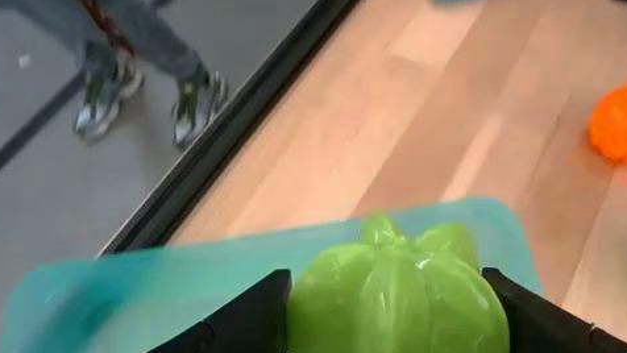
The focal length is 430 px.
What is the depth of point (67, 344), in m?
0.242
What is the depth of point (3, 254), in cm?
121.2
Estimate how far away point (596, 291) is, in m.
0.252
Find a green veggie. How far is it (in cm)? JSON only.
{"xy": [399, 332], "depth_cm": 7.8}
